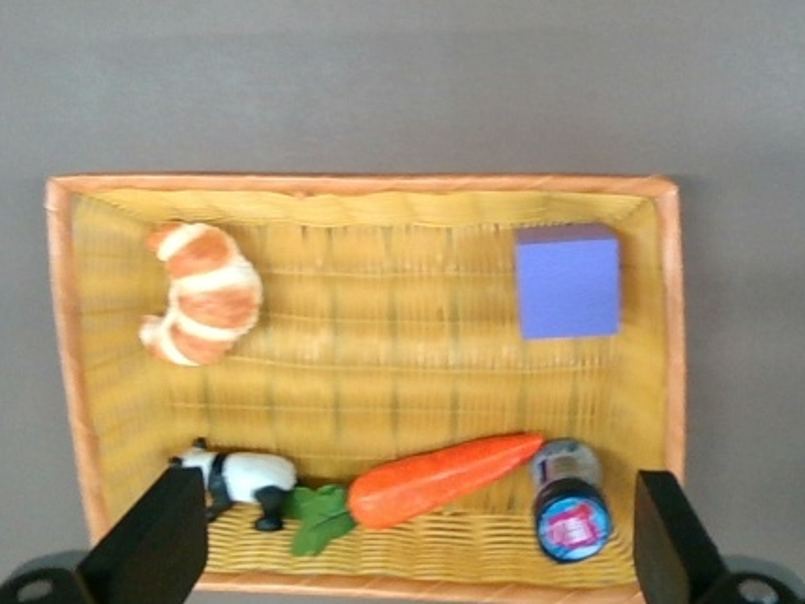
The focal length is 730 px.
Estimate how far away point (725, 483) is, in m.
0.527
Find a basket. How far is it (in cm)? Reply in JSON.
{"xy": [387, 351], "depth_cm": 52.1}
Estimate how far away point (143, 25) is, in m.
0.500
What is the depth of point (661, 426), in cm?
46.0
